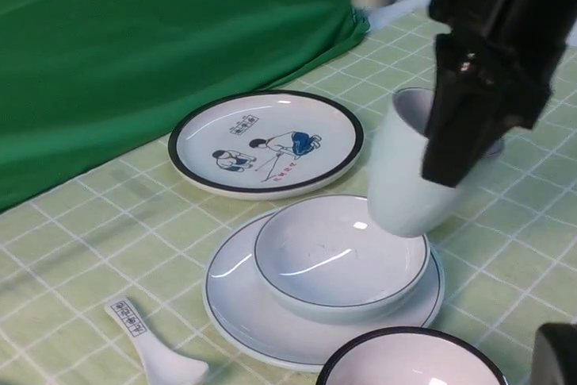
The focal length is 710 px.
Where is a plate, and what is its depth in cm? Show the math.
Pixel: (265, 144)
Edges: (170, 157), (363, 134)
Span in the image = √((363 - 170)² + (157 - 134)²) = 194 px
Real span ≈ 18.7 cm
Distance = focal length × real span / span in the image = 710 × 18.7 / 194 = 68.4 cm
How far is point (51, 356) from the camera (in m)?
0.503
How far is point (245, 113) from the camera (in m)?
0.756
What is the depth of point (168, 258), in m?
0.582
